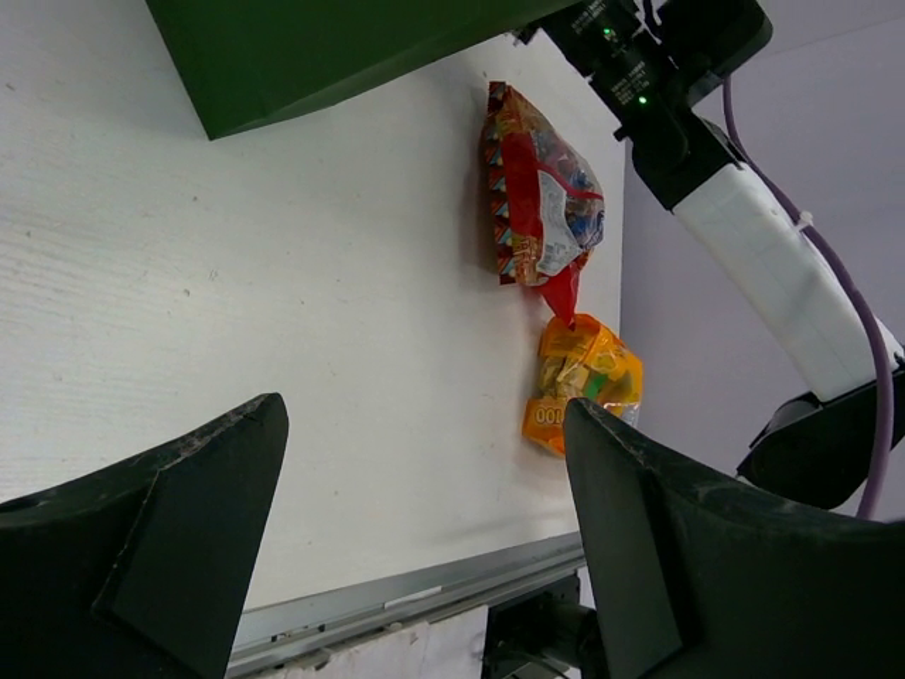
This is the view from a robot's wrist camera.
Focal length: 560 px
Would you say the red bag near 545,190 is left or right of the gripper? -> Right
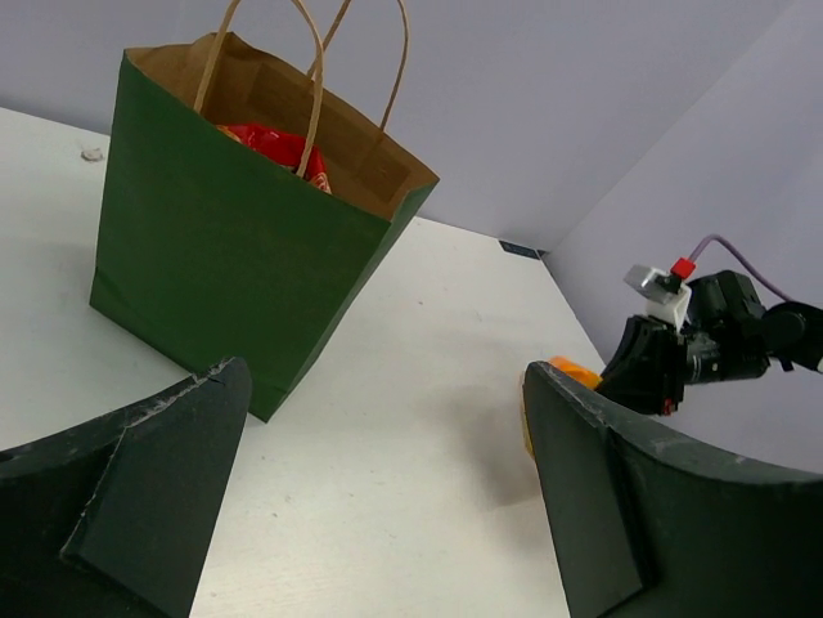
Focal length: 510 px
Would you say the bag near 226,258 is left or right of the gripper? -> Left
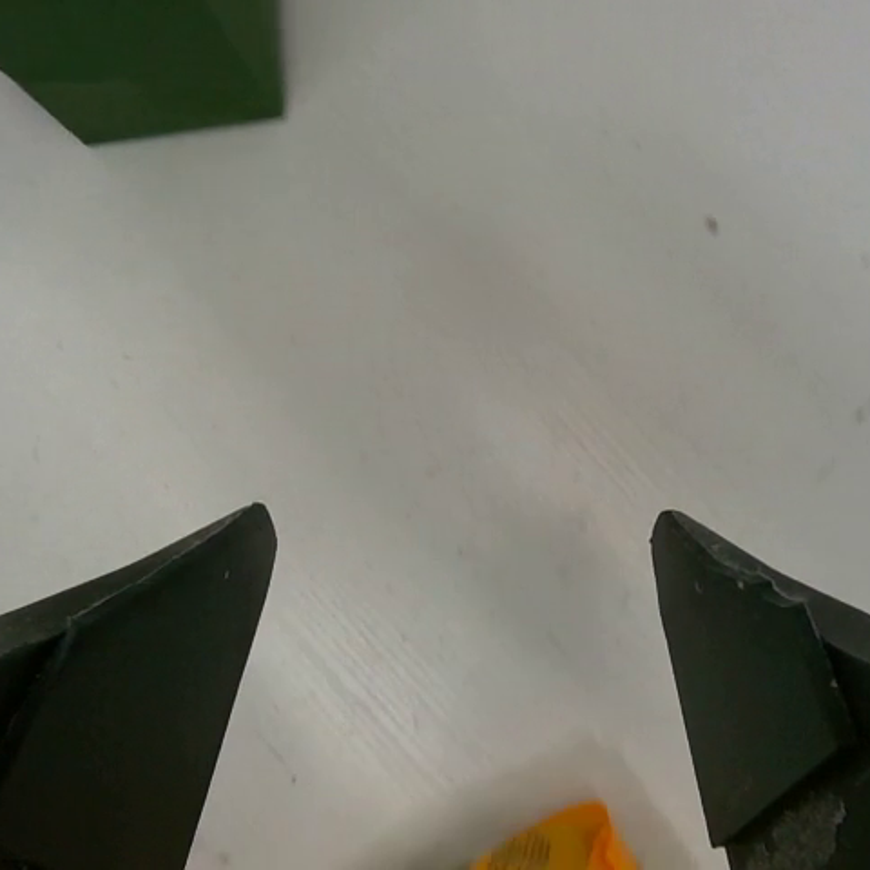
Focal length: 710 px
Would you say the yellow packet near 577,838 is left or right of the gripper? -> Right
